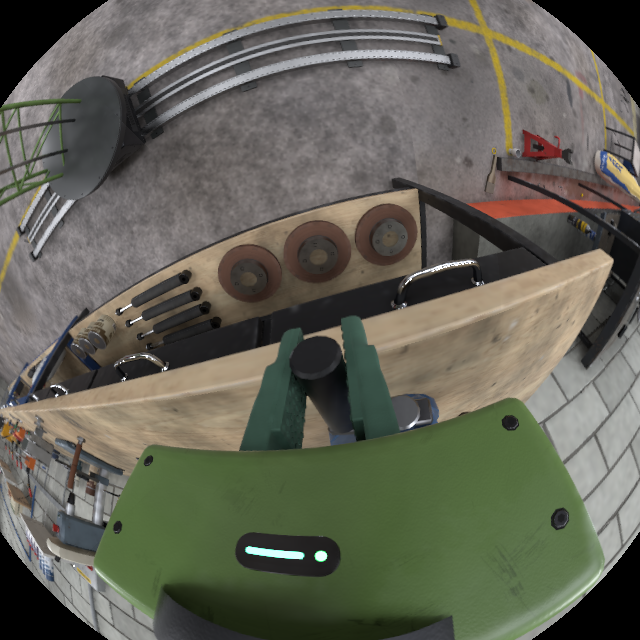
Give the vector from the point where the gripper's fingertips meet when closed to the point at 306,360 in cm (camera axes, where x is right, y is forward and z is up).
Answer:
(-0.9, -5.7, -1.1)

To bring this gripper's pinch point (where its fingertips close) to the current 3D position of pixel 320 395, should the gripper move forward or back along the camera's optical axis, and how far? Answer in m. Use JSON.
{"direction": "back", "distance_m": 0.054}

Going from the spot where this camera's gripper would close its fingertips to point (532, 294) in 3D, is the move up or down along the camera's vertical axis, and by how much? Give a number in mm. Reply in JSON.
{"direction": "up", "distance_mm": 30}

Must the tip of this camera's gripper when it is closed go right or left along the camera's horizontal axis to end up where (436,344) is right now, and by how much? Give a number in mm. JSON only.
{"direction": "right", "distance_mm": 98}

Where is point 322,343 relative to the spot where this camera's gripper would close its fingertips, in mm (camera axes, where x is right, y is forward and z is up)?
(-2, -53, -5)

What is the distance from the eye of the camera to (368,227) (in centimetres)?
72.5

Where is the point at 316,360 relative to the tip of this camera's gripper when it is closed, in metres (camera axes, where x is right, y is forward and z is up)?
(-0.005, -0.058, -0.011)

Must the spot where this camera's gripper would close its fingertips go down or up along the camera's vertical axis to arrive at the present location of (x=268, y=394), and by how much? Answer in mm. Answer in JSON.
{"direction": "down", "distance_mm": 24}

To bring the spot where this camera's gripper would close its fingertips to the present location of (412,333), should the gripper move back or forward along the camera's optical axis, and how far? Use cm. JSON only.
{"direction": "forward", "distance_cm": 2.9}

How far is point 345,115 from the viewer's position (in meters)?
0.645

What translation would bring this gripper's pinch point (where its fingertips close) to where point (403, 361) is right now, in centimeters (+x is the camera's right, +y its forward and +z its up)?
(7.0, 4.5, -3.2)

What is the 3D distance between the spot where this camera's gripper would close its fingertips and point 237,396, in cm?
11.7

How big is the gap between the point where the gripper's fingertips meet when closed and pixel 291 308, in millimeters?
193

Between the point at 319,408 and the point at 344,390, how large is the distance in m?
0.017

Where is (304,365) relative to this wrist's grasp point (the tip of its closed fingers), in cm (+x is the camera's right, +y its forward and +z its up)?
(-0.9, -5.9, -1.3)

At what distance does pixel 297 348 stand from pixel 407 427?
0.082 m

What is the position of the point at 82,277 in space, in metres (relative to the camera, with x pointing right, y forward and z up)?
(-1.464, 0.865, 0.262)

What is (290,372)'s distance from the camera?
3.71 inches

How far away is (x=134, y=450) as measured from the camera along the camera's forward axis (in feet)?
1.108
